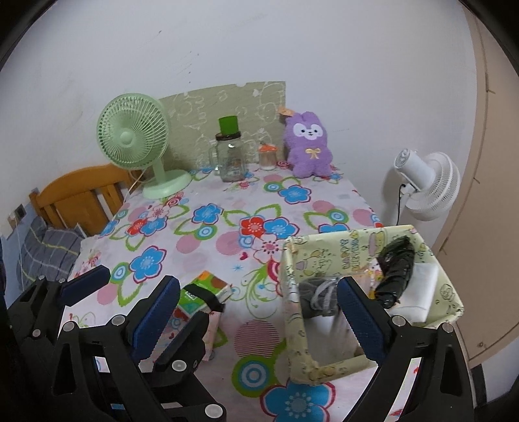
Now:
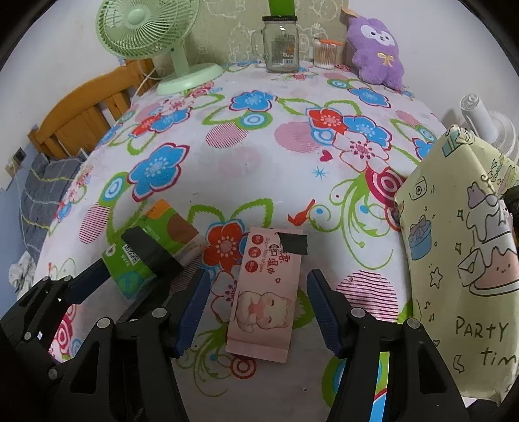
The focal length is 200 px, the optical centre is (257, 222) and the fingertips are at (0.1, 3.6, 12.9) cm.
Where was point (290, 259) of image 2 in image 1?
[214, 314]
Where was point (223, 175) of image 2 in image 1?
[185, 270]
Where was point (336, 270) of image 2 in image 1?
[239, 320]
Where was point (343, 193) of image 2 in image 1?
[249, 279]
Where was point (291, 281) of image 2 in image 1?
[214, 324]
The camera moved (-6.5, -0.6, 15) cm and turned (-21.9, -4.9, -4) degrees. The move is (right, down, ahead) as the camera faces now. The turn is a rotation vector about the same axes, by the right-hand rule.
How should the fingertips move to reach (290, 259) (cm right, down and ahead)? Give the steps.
Same point in image 1: (214, 314)
Lens distortion: too large to triangulate
Estimated depth ≈ 13.2 cm
Right of the camera = (x - centre x) * depth / focal length = (290 - 257) * 13.2 / 200 = 2.2 cm
Down from the camera = (y - centre y) * depth / focal length = (259 - 222) * 13.2 / 200 = 2.4 cm
Offset = (right, down, depth) - fingertips = (2.2, 2.4, 13.2) - (0.1, 3.6, 12.9) = (2.1, -1.2, 0.3) cm
Between the fingers? maybe
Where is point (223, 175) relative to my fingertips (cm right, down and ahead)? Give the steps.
Same point in image 1: (185, 270)
Lens distortion: too large to triangulate
Estimated depth ≈ 19.1 cm
Right of the camera ≈ -3.4 cm
Down from the camera ≈ -4.6 cm
Offset = (right, down, depth) - fingertips = (-3.4, -4.6, 19.1) - (0.1, 3.6, 12.9) = (-3.5, -8.2, 6.2) cm
Between the fingers? no
